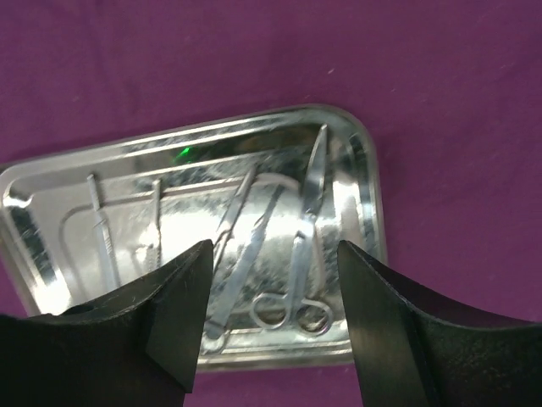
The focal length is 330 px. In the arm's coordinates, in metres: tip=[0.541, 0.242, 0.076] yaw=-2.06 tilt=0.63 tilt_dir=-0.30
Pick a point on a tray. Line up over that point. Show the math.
Tray: pixel (200, 161)
Going straight down, the gripper lands at: (287, 216)
Error right in the image ~ -0.051 m
Error up in the image ~ 0.033 m
Image right, in the arm's axes = (cos(yaw), sin(yaw)) = (cos(-2.06), sin(-2.06)) = (-0.470, -0.883)
Image up, in the arm's axes = (-sin(yaw), cos(yaw)) = (0.883, -0.470)
Move = error right * image right + error up * image up = -0.051 * (-0.470, -0.883) + 0.033 * (0.883, -0.470) = (0.053, 0.030) m
Goal = tip + move = (0.541, 0.242) + (0.053, 0.030) = (0.594, 0.272) m
Distance to move = sqrt(0.053**2 + 0.030**2) = 0.061 m
Lined up before the move (within 0.02 m)? 0.061 >= 0.02, so no
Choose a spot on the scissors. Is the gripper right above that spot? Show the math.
Scissors: pixel (215, 326)
Going straight down, the gripper lands at: (287, 216)
Error right in the image ~ -0.050 m
Error up in the image ~ -0.082 m
Image right, in the arm's axes = (cos(yaw), sin(yaw)) = (cos(-2.06), sin(-2.06)) = (-0.470, -0.883)
Image up, in the arm's axes = (-sin(yaw), cos(yaw)) = (0.883, -0.470)
Move = error right * image right + error up * image up = -0.050 * (-0.470, -0.883) + (-0.082) * (0.883, -0.470) = (-0.049, 0.083) m
Goal = tip + move = (0.541, 0.242) + (-0.049, 0.083) = (0.492, 0.325) m
Distance to move = sqrt((-0.049)**2 + 0.083**2) = 0.096 m
Lined up (within 0.02 m)? 0.096 >= 0.02, so no
